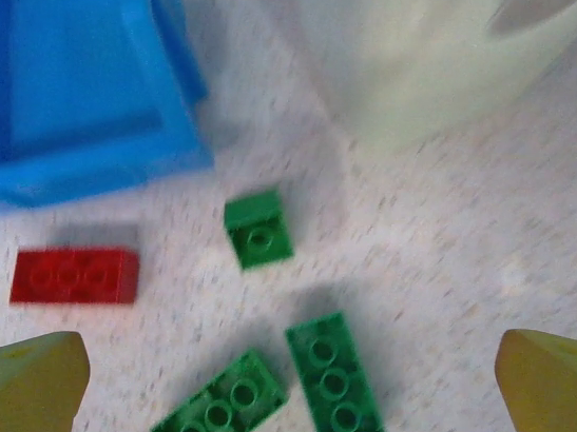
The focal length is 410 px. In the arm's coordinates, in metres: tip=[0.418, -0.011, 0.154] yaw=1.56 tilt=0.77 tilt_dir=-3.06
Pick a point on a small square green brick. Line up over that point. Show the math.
Small square green brick: pixel (258, 229)
Spot straight below the gripper: (310, 341)
Offset right in the image ~ -0.027 m
Offset up in the image ~ 0.057 m
Image right, in the arm's axes = (cos(yaw), sin(yaw)) = (cos(1.56), sin(1.56)) = (0.011, 1.000)
Image up, in the arm's axes = (-sin(yaw), cos(yaw)) = (-1.000, 0.011)
Move = offset right * image right + offset up * image up = -0.027 * (0.011, 1.000) + 0.057 * (-1.000, 0.011) = (-0.057, -0.026) m
Target = tip + move = (0.418, -0.011) + (-0.057, -0.026) = (0.361, -0.037) m
Length of the move = sqrt((-0.057)**2 + (-0.026)**2) = 0.063 m
Lined up before moving (within 0.02 m)? 0.063 >= 0.02, so no
